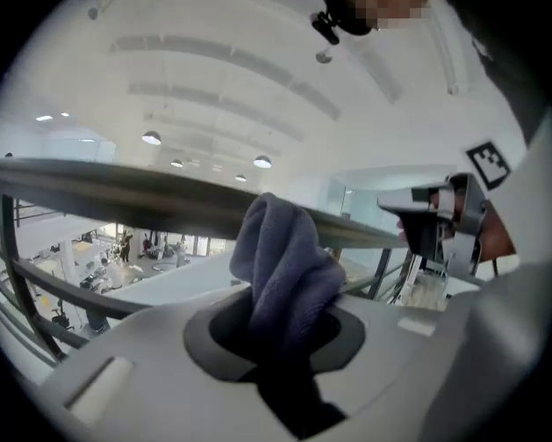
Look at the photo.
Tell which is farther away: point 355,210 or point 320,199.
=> Point 355,210.
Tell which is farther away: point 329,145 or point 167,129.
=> Point 167,129.
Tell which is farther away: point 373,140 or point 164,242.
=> Point 164,242.
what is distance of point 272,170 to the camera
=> 5.06 metres.
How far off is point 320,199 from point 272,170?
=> 2.80 metres.
